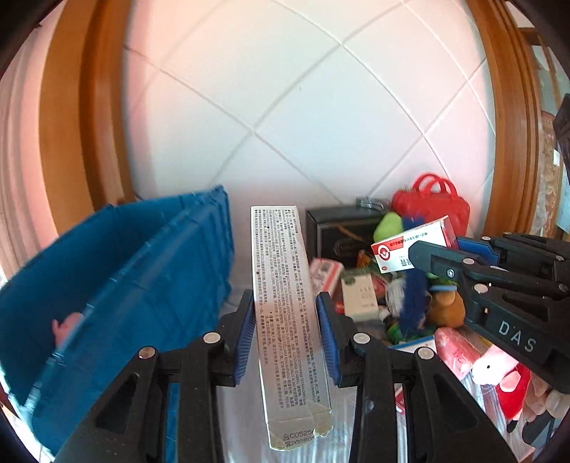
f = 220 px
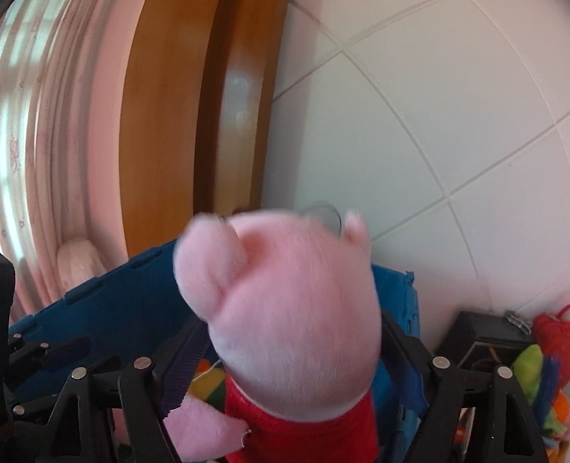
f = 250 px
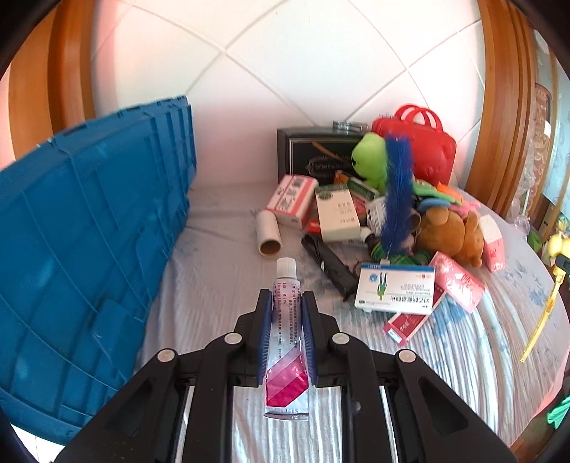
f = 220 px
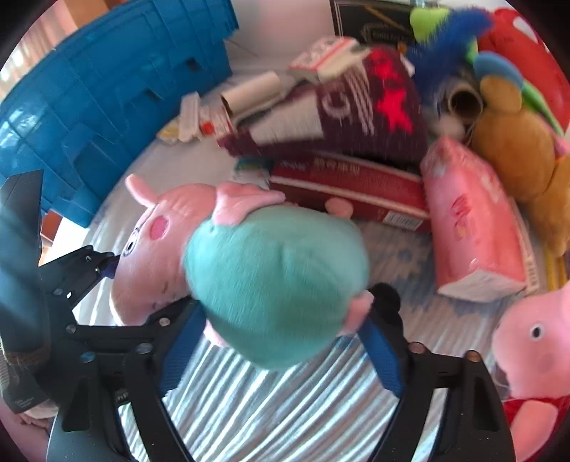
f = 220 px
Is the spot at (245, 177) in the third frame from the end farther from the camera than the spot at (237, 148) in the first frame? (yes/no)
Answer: no
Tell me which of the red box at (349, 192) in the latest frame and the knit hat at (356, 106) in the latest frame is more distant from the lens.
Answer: the red box
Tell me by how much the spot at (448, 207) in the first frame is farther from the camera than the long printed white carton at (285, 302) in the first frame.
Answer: around 452 millimeters
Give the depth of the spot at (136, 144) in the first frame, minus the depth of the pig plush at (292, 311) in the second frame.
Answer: 491 millimeters
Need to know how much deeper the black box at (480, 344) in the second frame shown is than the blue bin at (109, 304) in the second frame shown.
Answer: around 116 millimeters
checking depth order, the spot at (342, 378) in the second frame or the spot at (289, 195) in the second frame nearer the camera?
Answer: the spot at (342, 378) in the second frame
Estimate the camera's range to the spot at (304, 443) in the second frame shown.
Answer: around 76 millimeters
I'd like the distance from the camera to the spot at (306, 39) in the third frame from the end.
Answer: around 456 millimeters
